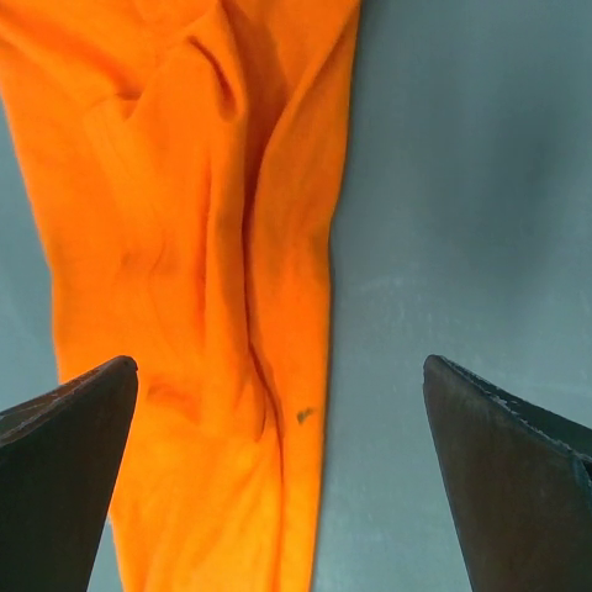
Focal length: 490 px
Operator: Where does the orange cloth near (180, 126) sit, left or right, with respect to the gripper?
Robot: Left.
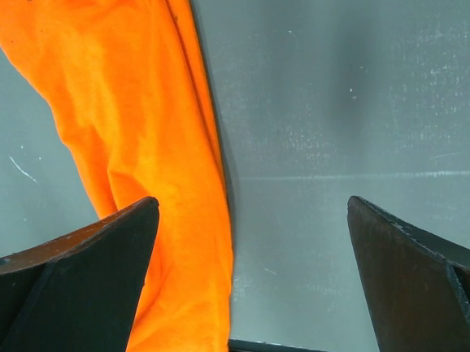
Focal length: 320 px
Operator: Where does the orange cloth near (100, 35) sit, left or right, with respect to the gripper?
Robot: Left.
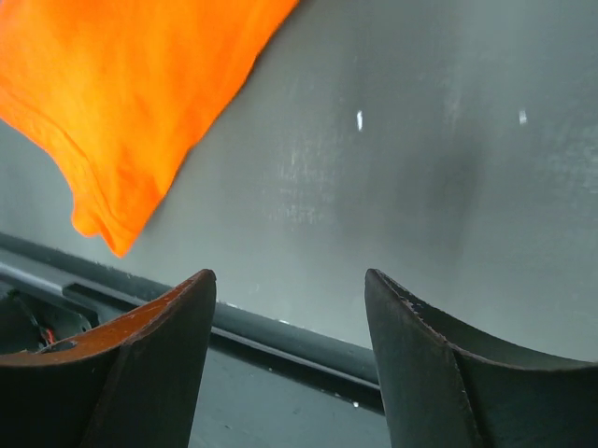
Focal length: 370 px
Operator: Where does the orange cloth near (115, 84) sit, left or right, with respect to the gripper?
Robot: Left.
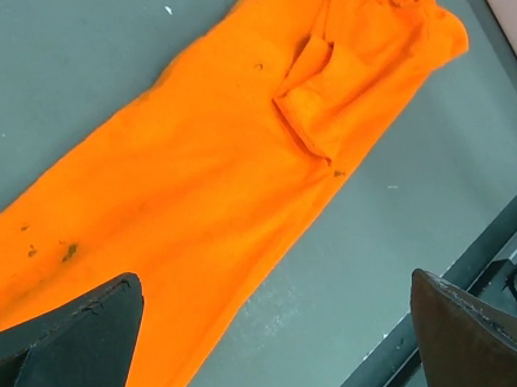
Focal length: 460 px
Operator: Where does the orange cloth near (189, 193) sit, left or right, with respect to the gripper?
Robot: Left.
